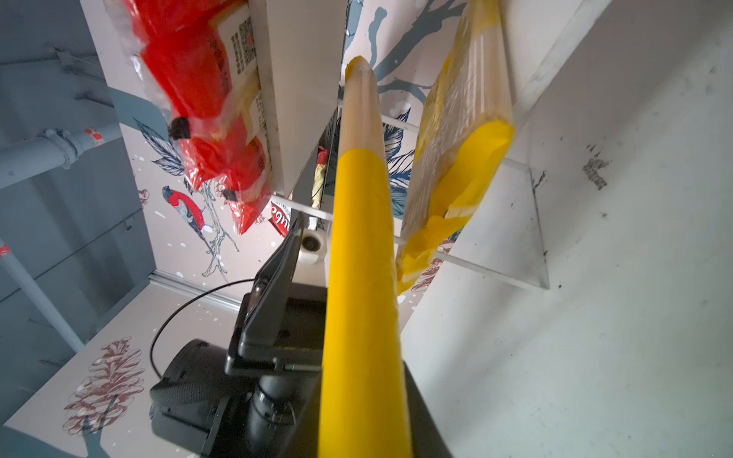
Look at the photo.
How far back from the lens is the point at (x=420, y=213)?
209 mm

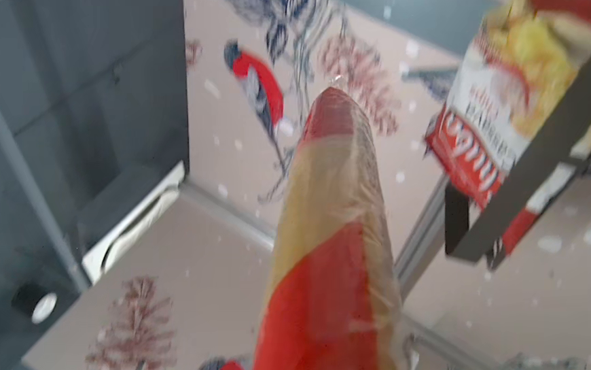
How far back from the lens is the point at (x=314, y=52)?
712 mm

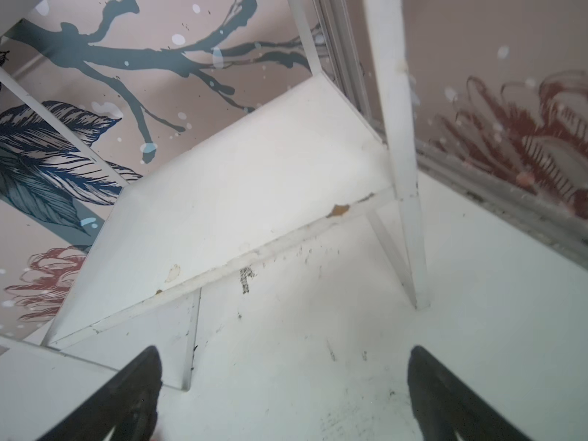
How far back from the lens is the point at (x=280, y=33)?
438 mm

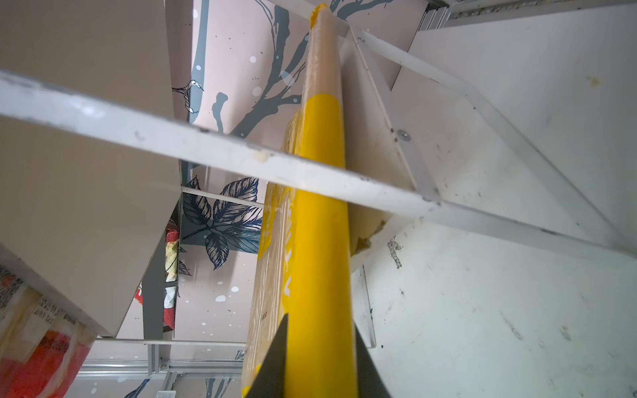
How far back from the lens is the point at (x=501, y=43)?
239 mm

